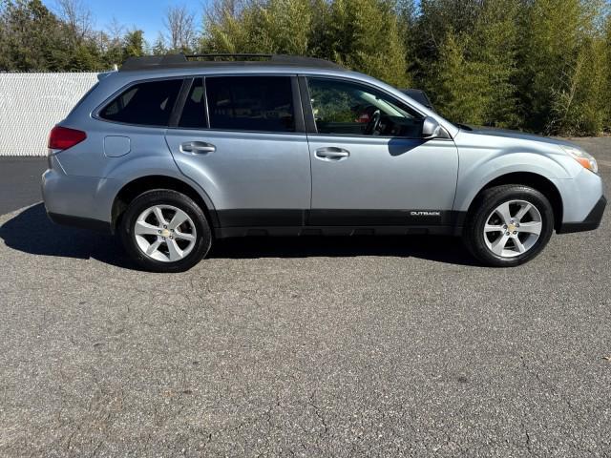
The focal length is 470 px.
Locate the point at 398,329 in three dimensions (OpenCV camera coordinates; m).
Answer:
(0.63, 0.68, 3.18)

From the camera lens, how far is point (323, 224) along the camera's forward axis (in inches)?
160

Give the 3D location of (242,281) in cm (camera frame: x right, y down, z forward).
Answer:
(-52, 44, 396)

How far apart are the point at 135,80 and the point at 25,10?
27.9 metres

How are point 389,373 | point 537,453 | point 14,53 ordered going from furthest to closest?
1. point 14,53
2. point 389,373
3. point 537,453

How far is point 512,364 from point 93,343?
2595mm

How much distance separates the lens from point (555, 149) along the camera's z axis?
4.09 metres

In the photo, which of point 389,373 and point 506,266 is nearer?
point 389,373

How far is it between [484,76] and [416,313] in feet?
31.4

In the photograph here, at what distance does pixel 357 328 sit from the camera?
3197mm

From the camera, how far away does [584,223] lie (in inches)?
164

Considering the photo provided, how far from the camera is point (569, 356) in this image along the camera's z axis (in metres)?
2.87

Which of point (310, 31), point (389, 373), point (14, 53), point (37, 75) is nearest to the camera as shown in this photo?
point (389, 373)

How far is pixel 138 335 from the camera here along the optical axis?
3.13 metres

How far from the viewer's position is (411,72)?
12.8 metres

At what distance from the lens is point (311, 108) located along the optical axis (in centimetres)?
394

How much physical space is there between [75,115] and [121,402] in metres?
2.54

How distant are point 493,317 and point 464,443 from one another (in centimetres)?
135

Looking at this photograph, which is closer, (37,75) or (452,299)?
(452,299)

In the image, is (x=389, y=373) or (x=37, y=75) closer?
(x=389, y=373)

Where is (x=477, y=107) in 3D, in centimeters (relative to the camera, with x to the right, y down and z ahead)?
(405, -286, 1112)

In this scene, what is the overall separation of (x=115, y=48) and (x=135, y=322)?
76.0ft

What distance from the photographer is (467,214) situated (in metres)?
4.10
